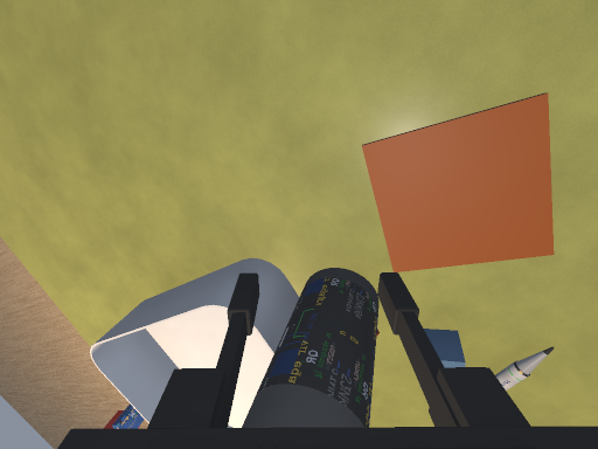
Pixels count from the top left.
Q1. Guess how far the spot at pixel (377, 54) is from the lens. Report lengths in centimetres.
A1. ~18.1 cm

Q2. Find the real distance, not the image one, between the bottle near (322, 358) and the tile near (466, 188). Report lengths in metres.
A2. ~0.140 m

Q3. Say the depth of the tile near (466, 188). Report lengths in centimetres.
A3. ~19.5 cm

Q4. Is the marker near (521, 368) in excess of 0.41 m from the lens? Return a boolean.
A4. false

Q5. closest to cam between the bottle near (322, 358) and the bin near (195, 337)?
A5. the bottle

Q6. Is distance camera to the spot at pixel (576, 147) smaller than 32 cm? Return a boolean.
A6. true

